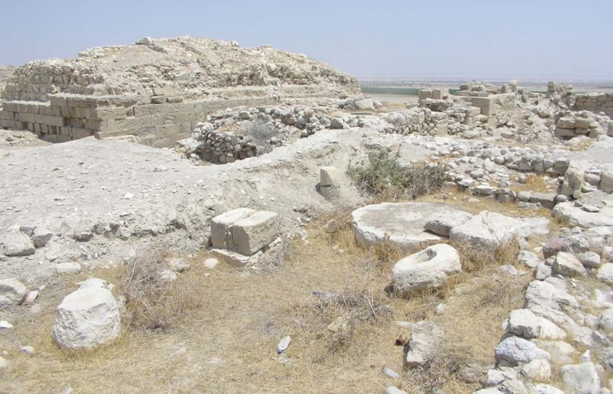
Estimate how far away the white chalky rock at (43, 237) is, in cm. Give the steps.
Edge pixels: (31, 236), (52, 236)
Physical size ~ 24.3 cm
Apparent size = 52 - 31 = 21 px
Focal length ~ 460 px
Distance = focal length * physical size / apparent size = 460 * 24.3 / 21 = 532.3 cm
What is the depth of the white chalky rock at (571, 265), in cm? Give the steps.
Edge pixels: (552, 267), (584, 267)
Physical size ~ 29.6 cm
Apparent size = 584 - 552 = 32 px
Distance = focal length * physical size / apparent size = 460 * 29.6 / 32 = 425.5 cm
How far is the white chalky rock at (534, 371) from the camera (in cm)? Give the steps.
Edge pixels: (520, 369), (551, 369)
Physical size ~ 19.4 cm
Apparent size = 551 - 520 = 31 px
Distance = focal length * physical size / apparent size = 460 * 19.4 / 31 = 287.9 cm
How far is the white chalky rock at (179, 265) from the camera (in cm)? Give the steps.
Edge pixels: (167, 265), (189, 265)
Physical size ~ 26.0 cm
Apparent size = 189 - 167 = 22 px
Distance = focal length * physical size / apparent size = 460 * 26.0 / 22 = 543.6 cm
